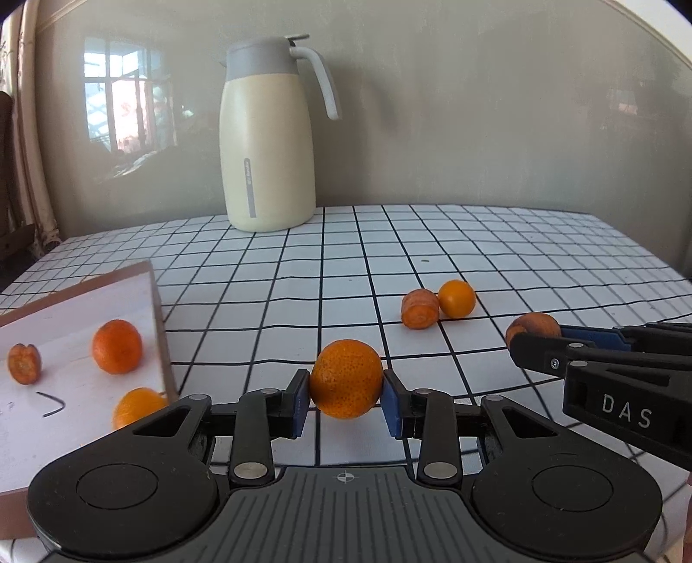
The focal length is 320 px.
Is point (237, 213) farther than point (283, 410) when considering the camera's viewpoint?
Yes

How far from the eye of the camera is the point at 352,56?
422 millimetres

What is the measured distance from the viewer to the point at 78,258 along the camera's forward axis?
1.318 ft

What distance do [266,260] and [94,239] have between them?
0.414 metres

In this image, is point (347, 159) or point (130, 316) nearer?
point (130, 316)

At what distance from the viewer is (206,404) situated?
88mm

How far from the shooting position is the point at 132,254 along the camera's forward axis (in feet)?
1.301

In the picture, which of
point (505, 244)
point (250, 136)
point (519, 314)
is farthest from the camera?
point (505, 244)

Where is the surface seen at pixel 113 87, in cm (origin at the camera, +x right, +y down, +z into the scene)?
(-44.8, -40.8, 39.6)

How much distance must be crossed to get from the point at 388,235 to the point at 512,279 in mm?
170

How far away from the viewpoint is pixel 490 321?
0.830 feet

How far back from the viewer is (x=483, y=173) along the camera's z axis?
529 mm

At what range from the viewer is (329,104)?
1.197 feet

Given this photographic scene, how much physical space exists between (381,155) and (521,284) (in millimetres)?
336

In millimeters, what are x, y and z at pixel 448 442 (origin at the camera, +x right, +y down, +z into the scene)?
(25, 35, 71)

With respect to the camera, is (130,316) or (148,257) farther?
(148,257)

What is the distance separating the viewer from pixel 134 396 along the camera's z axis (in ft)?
0.477

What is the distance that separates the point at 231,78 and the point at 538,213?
21.87 inches

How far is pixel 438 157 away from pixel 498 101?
0.166m

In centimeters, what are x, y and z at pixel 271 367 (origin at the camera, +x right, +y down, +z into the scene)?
(-5.1, 4.6, 21.5)

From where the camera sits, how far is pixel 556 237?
41.8cm

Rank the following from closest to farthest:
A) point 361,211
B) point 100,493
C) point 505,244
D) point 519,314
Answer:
point 100,493
point 519,314
point 505,244
point 361,211

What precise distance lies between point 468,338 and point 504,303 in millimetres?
71
